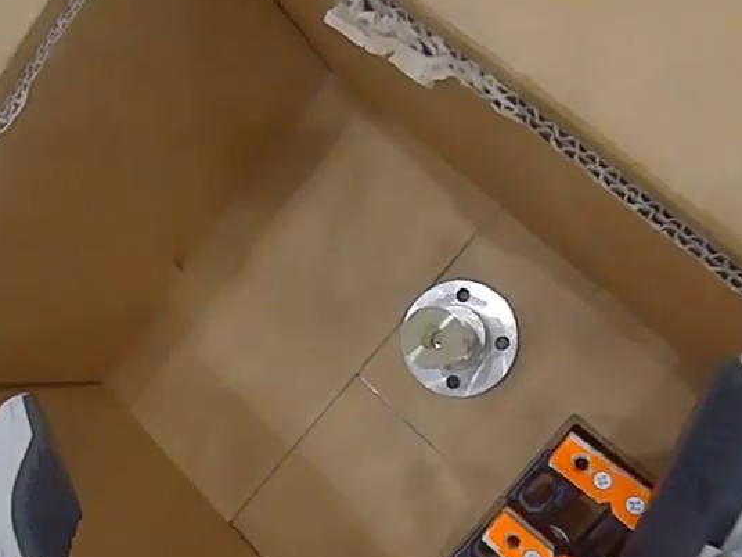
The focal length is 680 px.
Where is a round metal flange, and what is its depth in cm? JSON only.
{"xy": [460, 330], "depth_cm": 32.1}
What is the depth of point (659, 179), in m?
0.15
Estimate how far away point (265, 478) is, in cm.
36.3
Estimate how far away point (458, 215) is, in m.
0.33
